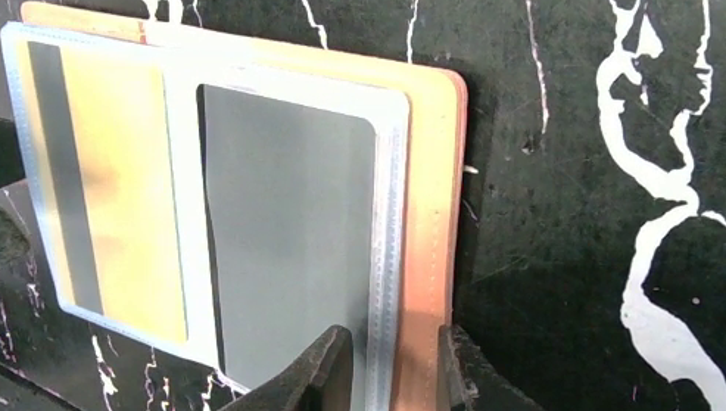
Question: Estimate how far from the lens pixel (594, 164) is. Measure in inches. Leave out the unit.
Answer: 4.7

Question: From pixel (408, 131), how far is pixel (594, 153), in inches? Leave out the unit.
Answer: 1.5

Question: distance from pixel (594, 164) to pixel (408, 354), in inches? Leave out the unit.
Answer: 2.5

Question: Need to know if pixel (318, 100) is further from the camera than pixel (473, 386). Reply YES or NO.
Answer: YES.

